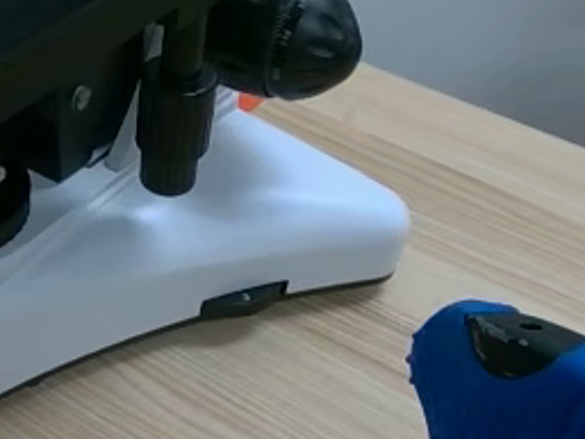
Of the two, pixel column 449, row 431 and pixel column 103, row 244, the one nearest the camera is pixel column 449, row 431.
Seen from the camera, pixel column 349, row 246 lies at a depth of 16.3 in.
In the real scene, pixel column 169, row 117 and pixel column 415, row 114 are separated by 11.2 in, point to point.
